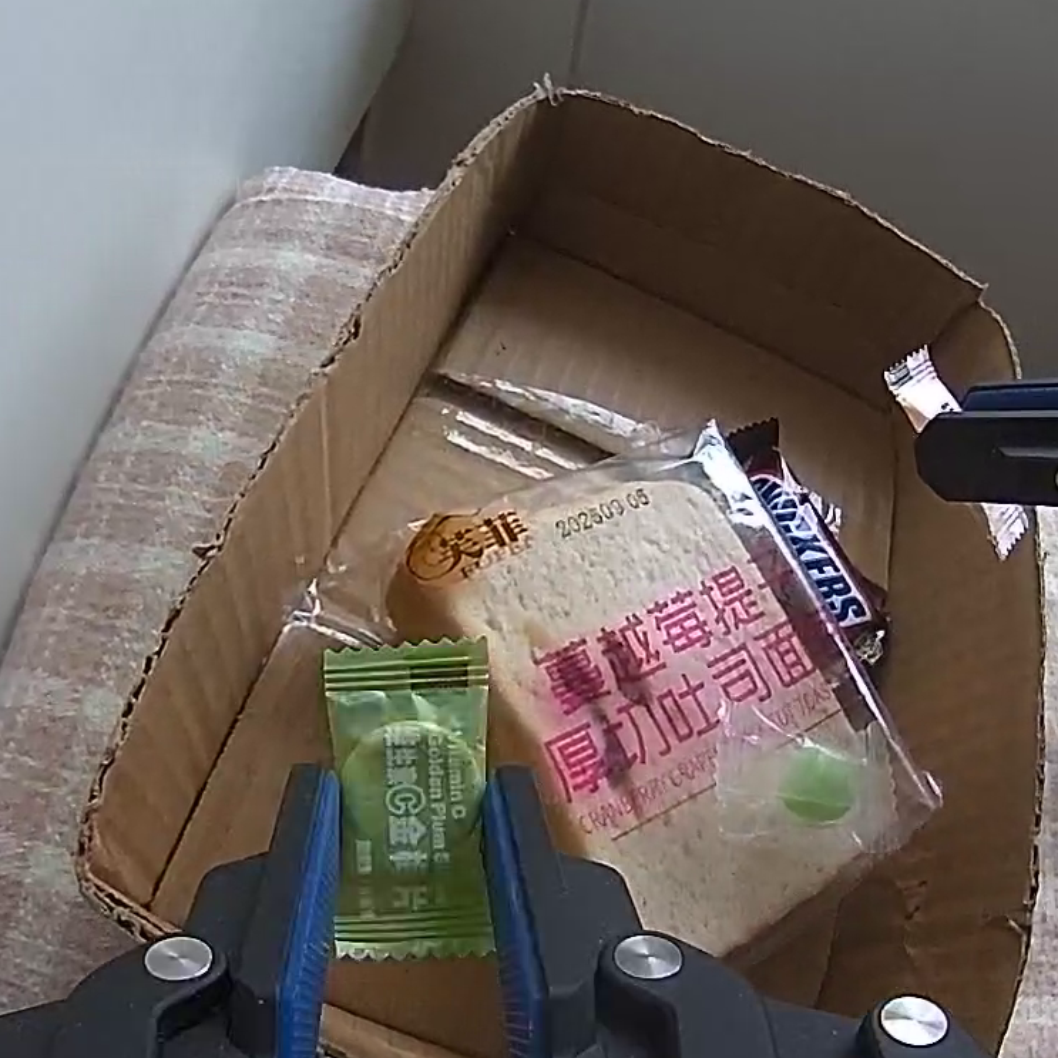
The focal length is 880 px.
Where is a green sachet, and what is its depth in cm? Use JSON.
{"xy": [400, 709], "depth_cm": 12.7}
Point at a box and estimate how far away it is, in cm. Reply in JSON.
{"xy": [598, 265], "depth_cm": 28.2}
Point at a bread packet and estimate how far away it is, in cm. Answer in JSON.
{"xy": [709, 741], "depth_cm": 16.3}
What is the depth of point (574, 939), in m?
0.083
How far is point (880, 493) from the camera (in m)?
0.256
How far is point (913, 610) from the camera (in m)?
0.221
